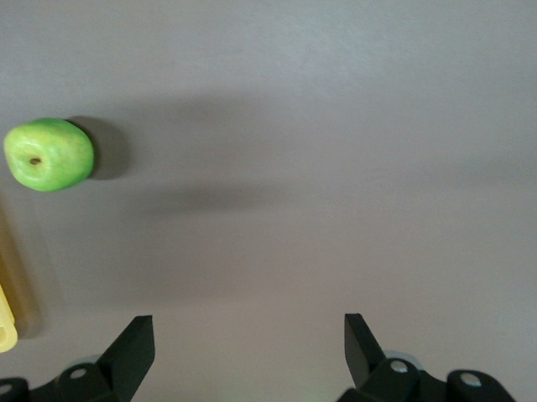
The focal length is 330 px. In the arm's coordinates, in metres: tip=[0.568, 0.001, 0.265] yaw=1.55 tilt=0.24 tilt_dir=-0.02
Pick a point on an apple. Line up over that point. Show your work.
Apple: pixel (49, 152)
Going straight down, the gripper lands at: (259, 175)
Gap right in the image ~ -0.215 m
Gap up in the image ~ 0.047 m
Image right, in the arm's axes = (cos(yaw), sin(yaw)) = (cos(1.55), sin(1.55)) = (0.021, 1.000)
Image up, in the arm's axes = (-sin(yaw), cos(yaw)) = (-1.000, 0.021)
Move = gap right * image right + gap up * image up = -0.215 * (0.021, 1.000) + 0.047 * (-1.000, 0.021) = (-0.052, -0.214) m
Goal = tip + move = (0.568, 0.001) + (-0.052, -0.214) = (0.516, -0.213) m
Length of the move = sqrt((-0.052)**2 + (-0.214)**2) = 0.220 m
Already lined up (within 0.02 m)? 0.220 >= 0.02, so no
